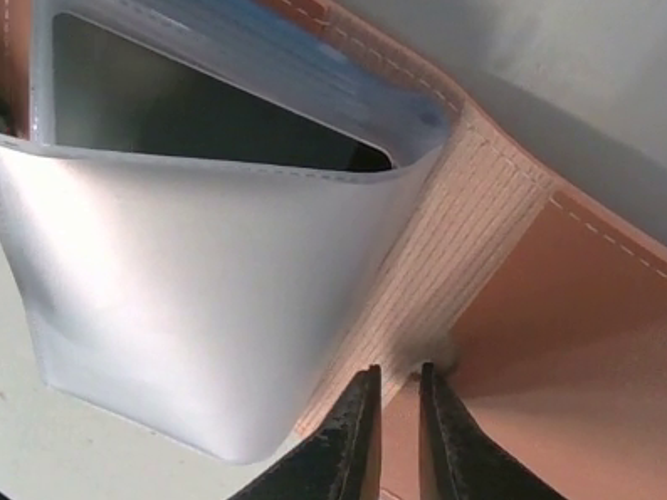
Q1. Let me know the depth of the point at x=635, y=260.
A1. 10.8 cm

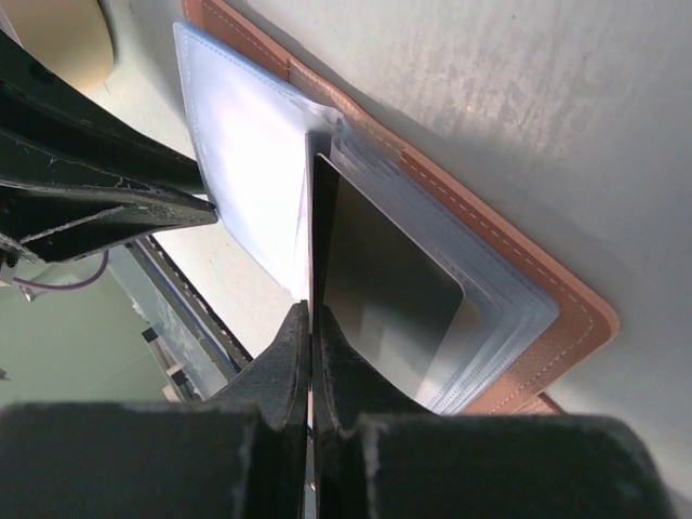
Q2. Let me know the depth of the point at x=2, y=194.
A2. 17.0 cm

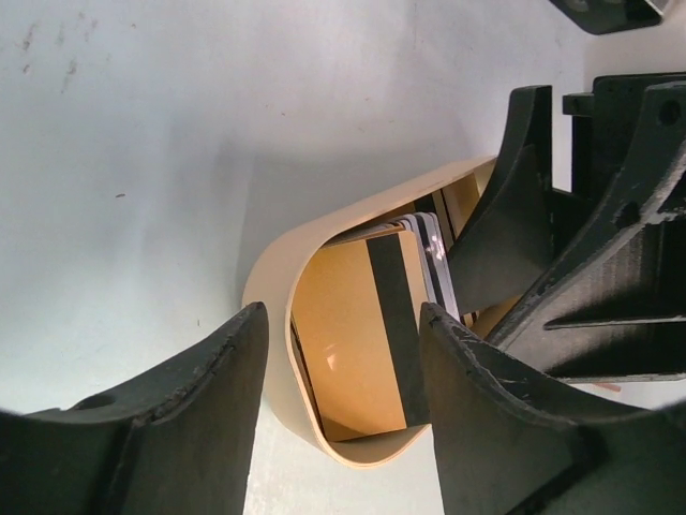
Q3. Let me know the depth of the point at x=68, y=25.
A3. 15.3 cm

